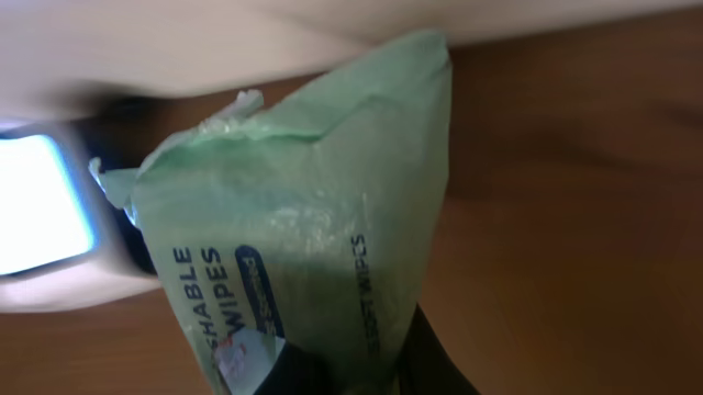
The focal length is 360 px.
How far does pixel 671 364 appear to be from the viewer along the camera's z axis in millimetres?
211

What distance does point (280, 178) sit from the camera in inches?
2.55

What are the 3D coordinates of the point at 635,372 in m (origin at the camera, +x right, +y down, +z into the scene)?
(0.174, 0.107, 0.213)

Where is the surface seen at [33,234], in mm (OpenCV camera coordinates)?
(-185, 23, 207)

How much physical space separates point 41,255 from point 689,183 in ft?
1.31

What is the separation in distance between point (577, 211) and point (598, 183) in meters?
0.02

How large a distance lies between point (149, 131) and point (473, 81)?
0.847 ft

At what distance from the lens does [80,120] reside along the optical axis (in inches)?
11.37

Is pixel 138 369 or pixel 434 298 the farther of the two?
pixel 138 369

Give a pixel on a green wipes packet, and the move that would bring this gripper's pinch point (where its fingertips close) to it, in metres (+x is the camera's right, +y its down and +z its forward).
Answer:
(319, 187), offset (-0.005, -0.036, -0.031)

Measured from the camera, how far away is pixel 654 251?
8.69 inches

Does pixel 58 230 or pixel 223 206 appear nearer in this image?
pixel 223 206

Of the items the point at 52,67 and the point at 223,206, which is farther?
the point at 52,67

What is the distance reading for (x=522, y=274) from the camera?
9.11 inches

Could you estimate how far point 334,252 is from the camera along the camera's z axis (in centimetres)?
6.5

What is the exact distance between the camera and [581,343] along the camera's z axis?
220 mm

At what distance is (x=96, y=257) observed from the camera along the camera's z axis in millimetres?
206

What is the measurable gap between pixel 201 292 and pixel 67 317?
0.29 metres
